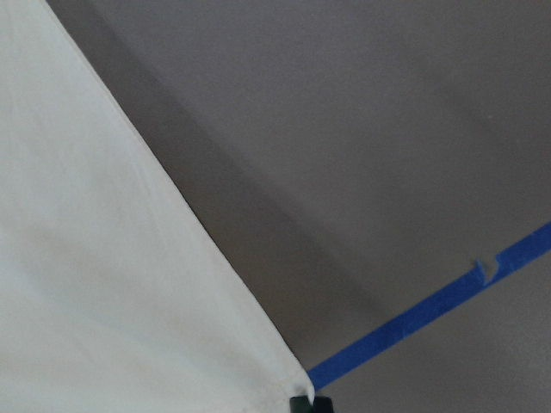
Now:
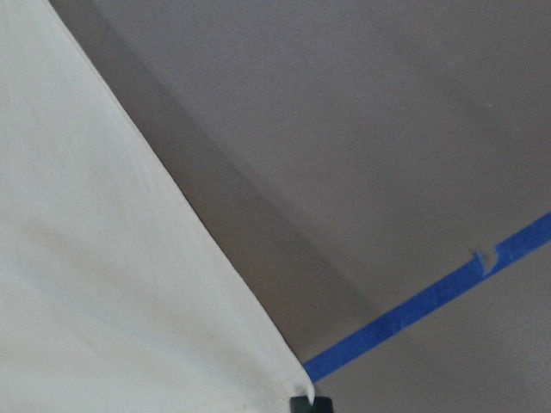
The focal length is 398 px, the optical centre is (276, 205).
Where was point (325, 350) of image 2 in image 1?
[329, 358]
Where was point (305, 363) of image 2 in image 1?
[307, 368]
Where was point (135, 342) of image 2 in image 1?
[140, 350]
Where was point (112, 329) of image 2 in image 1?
[117, 338]
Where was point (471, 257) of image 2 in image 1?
[472, 266]
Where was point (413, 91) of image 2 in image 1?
[414, 103]
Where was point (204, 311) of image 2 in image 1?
[208, 320]
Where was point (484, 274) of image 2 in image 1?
[485, 283]
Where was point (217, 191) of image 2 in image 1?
[221, 201]
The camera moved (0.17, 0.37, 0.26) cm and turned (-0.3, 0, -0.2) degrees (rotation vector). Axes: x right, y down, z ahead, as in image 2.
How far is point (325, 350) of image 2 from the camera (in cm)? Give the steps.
Match in image 1: (329, 358)
Lens distortion: small
With the camera's turn undone = (329, 358) rotated by (0.3, 0, 0.2) degrees = (328, 356)
Disparity in y = 356 - 350 = 6 px, too small to triangulate
Depth by eye ≈ 18.3 cm
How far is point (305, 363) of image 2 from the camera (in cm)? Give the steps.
Match in image 1: (307, 368)
Lens distortion: small
With the camera's turn undone = (307, 368) rotated by (0.3, 0, 0.2) degrees = (306, 366)
Disparity in y = 366 - 363 = 3 px, too small to triangulate
Depth by eye ≈ 18.5 cm
